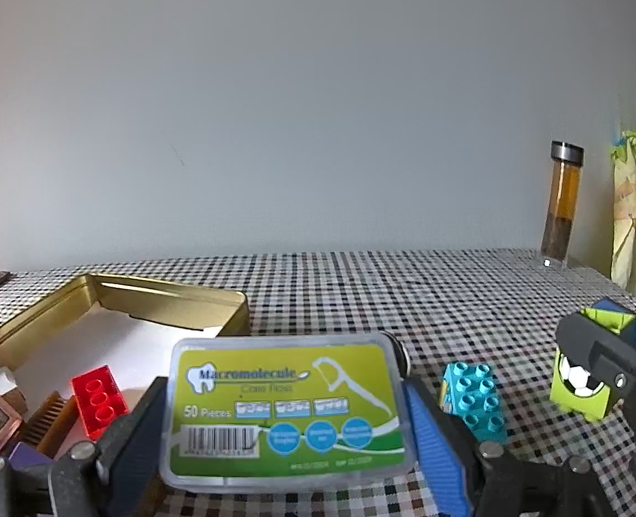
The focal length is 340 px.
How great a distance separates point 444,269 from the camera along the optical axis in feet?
1.476

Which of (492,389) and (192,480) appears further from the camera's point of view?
(492,389)

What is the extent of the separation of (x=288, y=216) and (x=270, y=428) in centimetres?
40.8

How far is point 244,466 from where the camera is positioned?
7.9 centimetres

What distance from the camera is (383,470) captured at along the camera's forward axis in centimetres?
8.4

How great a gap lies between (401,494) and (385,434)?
0.098m

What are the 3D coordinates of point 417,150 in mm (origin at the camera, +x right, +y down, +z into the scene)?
(148, -160, 469)

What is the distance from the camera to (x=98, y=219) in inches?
17.30

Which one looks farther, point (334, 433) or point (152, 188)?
point (152, 188)

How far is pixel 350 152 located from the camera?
18.06 inches

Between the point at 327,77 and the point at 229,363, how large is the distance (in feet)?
1.395

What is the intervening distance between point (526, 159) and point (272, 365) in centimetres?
58.4

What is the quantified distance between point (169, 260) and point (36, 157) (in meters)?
0.297

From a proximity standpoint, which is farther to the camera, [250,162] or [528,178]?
[528,178]

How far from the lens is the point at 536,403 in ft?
0.675

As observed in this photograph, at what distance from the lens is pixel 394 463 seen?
85mm

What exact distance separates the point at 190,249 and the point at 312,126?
25.0 cm

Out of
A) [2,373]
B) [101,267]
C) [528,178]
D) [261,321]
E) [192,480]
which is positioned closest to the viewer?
[192,480]

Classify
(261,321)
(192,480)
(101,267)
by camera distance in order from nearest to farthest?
(192,480) → (261,321) → (101,267)

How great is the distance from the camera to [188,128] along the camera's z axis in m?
0.418

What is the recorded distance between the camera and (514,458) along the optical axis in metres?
0.065

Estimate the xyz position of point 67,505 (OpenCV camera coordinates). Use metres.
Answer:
(-0.050, 0.049, 0.040)

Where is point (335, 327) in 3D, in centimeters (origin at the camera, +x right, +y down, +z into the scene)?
(1.7, 6.4, 30.8)
